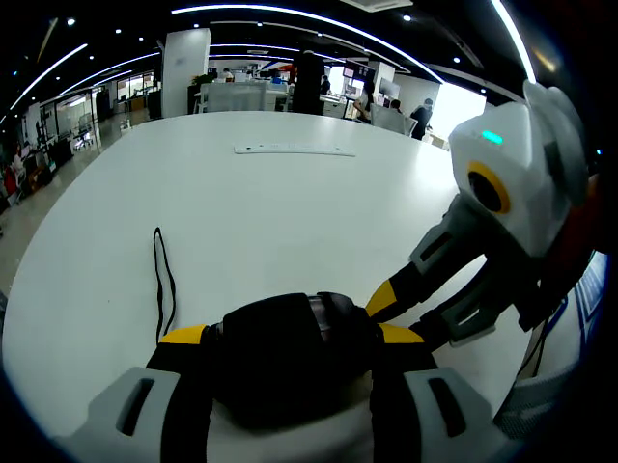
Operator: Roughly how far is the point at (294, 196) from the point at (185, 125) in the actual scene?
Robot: 0.574 meters
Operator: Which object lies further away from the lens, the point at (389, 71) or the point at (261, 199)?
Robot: the point at (389, 71)
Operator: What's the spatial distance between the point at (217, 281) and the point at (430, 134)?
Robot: 5.943 meters
